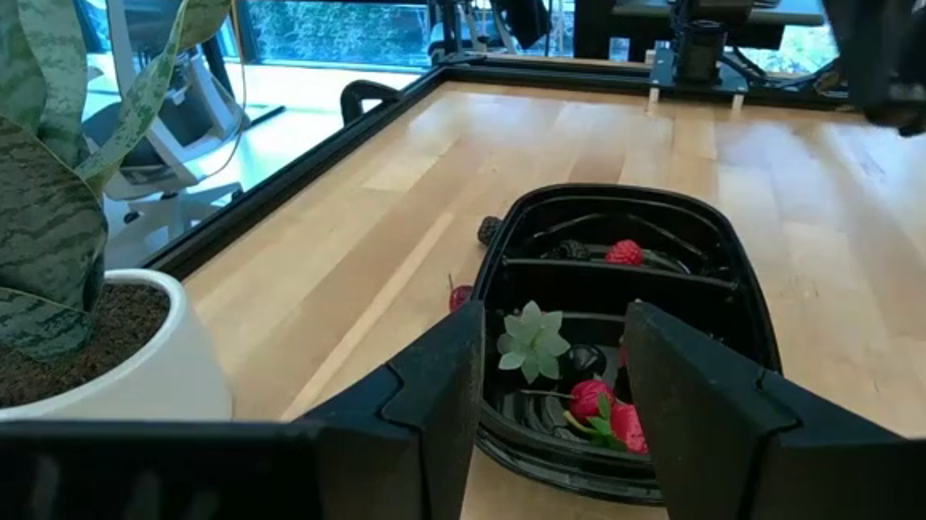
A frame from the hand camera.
**how far should the hand go to the side and up or down to be in front of the white pot located at (x=167, y=384)
Answer in meters.**
left by 0.156 metres, then down by 0.079 metres

**Is the white pot located at (x=167, y=384) beyond where the jaws end up after a 0.16 metres advance along their pointing direction?**
nope

